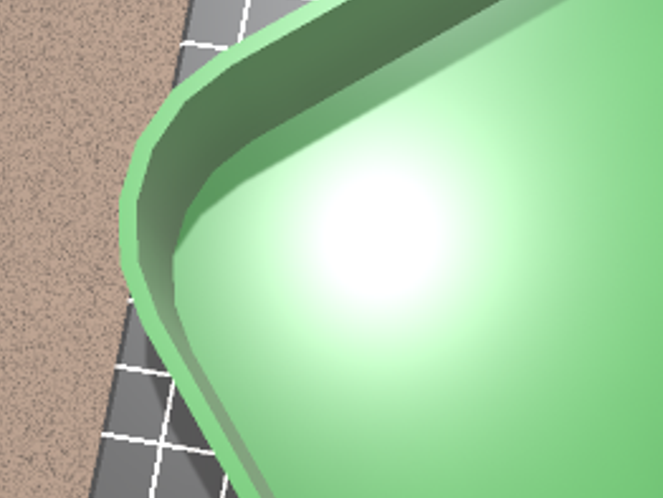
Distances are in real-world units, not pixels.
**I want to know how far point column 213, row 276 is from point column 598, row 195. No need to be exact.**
Around 10 centimeters.

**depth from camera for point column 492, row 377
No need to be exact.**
Around 25 centimeters.

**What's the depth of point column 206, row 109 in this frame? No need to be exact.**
Around 23 centimeters.

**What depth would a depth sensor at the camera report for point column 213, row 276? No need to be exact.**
Around 26 centimeters.

